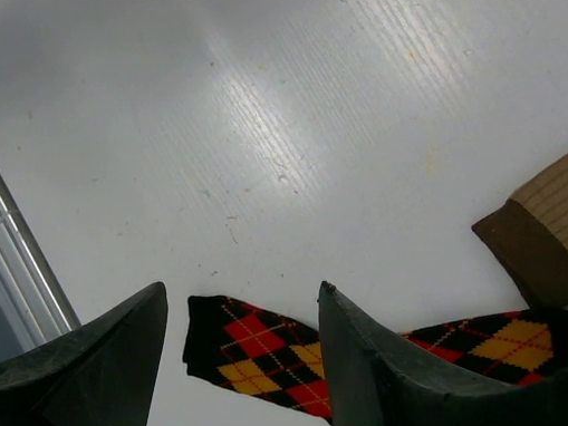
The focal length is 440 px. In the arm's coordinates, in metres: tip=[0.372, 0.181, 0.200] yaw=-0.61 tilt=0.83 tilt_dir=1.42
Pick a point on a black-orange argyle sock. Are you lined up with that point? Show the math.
Black-orange argyle sock: at (251, 350)
Spot straight below the gripper: (366, 229)
Error right in the picture: about -0.090 m
Error up in the picture: about -0.105 m
Picture right, in the arm's axes = (cos(yaw), sin(yaw)) = (cos(-0.61), sin(-0.61)) = (0.820, -0.573)
Picture up, in the arm's axes = (-sin(yaw), cos(yaw)) = (0.573, 0.820)
Move = error right * picture right + error up * picture up = -0.090 * (0.820, -0.573) + (-0.105) * (0.573, 0.820) = (-0.134, -0.035) m
Target = tip + move = (0.372, 0.181) + (-0.134, -0.035) = (0.238, 0.146) m
Distance to move = sqrt((-0.134)^2 + (-0.035)^2) = 0.138 m
Lined up (within 0.02 m)? 0.138 >= 0.02, so no
